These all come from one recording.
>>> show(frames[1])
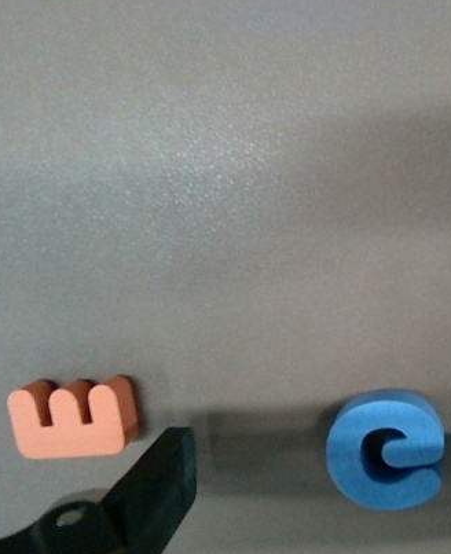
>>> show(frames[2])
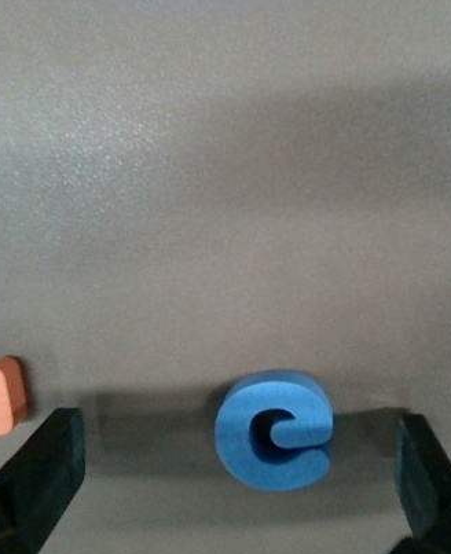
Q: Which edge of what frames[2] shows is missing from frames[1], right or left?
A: right
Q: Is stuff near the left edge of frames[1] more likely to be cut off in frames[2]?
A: yes
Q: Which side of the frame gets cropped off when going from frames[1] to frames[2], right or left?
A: left
